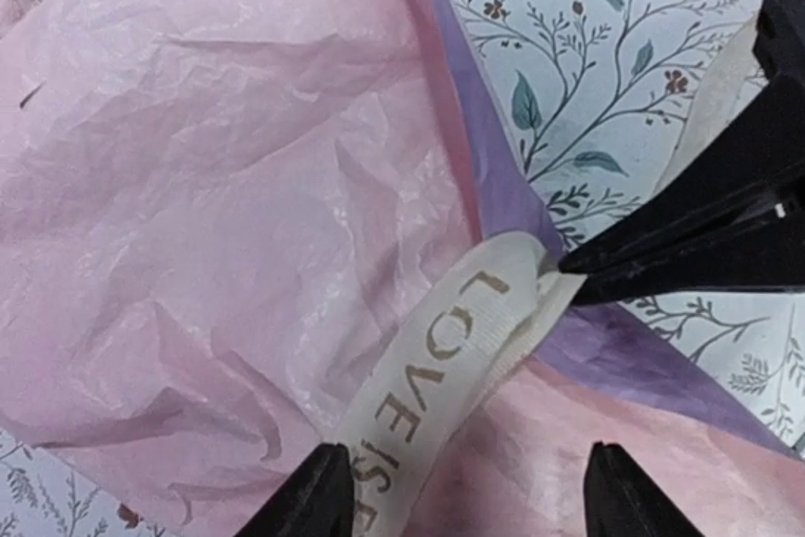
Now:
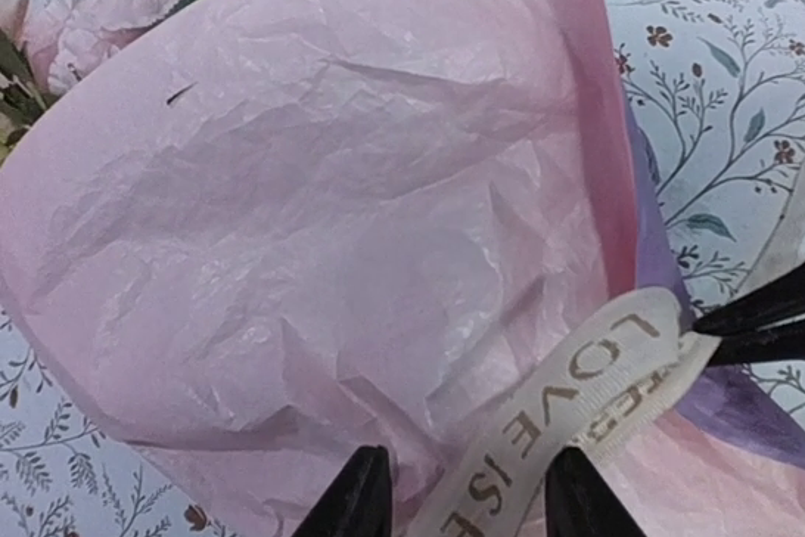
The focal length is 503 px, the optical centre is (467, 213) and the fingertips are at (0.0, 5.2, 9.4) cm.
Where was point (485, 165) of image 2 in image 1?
[330, 124]
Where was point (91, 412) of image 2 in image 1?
[3, 421]
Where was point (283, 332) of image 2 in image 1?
[157, 316]
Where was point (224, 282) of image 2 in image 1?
[98, 274]
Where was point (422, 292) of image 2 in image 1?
[278, 260]
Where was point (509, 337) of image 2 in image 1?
[365, 294]
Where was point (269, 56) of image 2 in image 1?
[107, 46]
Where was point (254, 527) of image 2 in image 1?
[166, 513]
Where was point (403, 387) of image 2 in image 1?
[268, 357]
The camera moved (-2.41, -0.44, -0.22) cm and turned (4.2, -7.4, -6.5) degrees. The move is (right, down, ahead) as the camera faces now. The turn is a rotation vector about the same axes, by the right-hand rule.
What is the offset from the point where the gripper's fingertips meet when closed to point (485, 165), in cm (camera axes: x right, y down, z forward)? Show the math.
Same point in image 1: (330, 124)
Lens distortion: small
Without the rotation = (330, 124) rotated by (-4.2, 7.4, 6.5) degrees = (407, 153)
Shift in x = 407 - 485 = -78 px
Pixels from centre = 407 - 467 = -60 px
Depth = (focal length · move right - pixels from centre · move ahead) / shift = (503 · (-2.41) - (-60) · (-0.22)) / (-78) = (-1212.23 - 13.2) / (-78) = -1225.43 / (-78) = 15.7 cm
Right of the camera = (x - centre x) · depth / focal length = (485 - 467) · 15.7 / 503 = 0.6 cm
Down from the camera = (y - centre y) · depth / focal length = (165 - 213) · 15.7 / 503 = -1.5 cm
From the fingertips = (right, down, depth) - fingertips = (0.6, -1.5, 15.7) - (0.0, 5.2, 9.4) = (0.6, -6.7, 6.3) cm
If I closed now, would that point be between the fingertips? no
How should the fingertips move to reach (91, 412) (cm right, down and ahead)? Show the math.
Same point in image 1: (3, 421)
Lens distortion: too large to triangulate
Estimated depth ≈ 12.3 cm
Right of the camera ≈ -12.2 cm
Down from the camera ≈ 6.5 cm
From the fingertips = (right, down, depth) - fingertips = (-12.2, 6.5, 12.3) - (0.0, 5.2, 9.4) = (-12.2, 1.3, 2.9) cm
If I closed now, would that point be between the fingertips? no
